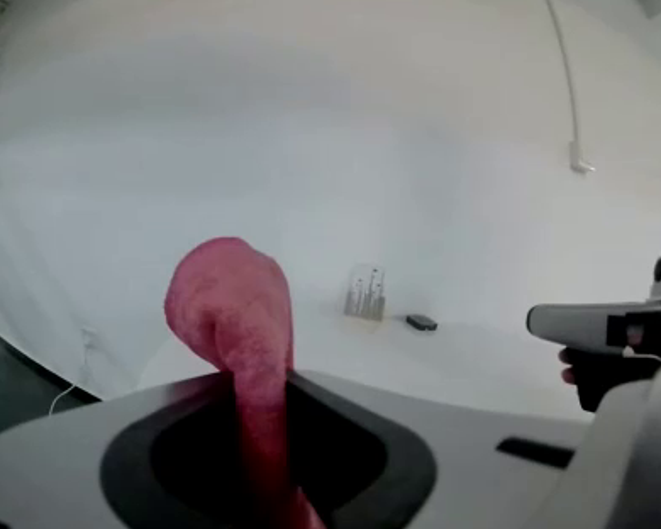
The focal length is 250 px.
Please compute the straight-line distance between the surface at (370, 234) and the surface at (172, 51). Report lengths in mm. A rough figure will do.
887 mm
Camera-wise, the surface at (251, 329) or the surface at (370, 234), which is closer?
the surface at (251, 329)
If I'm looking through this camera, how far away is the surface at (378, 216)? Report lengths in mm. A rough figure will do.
700 mm
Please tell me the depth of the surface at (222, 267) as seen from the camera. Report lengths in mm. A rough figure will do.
105 mm
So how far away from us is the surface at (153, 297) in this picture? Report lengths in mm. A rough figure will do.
708 mm
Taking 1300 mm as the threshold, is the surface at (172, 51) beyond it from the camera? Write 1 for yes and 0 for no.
0
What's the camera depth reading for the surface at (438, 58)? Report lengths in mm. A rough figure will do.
634 mm
